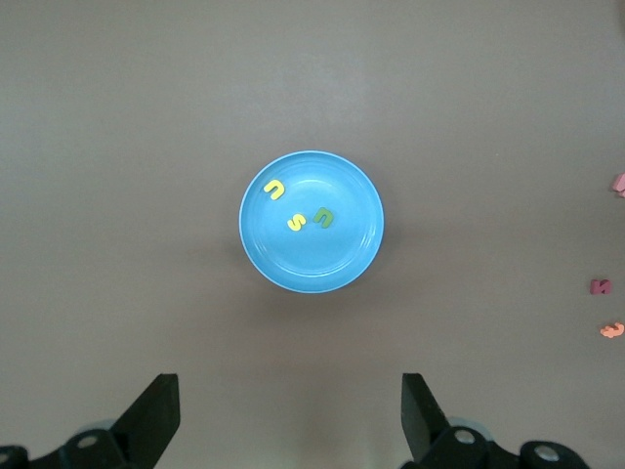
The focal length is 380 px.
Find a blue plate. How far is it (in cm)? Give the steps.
Pixel: (311, 215)
Endpoints: (239, 221), (383, 221)
Apparent size = 383 - 239 = 144 px
Real size: about 19.6 cm
Depth = focal length * real size / apparent size = 380 * 19.6 / 144 = 51.7 cm
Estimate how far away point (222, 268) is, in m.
0.56
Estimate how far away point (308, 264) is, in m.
0.55
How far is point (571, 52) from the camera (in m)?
0.49
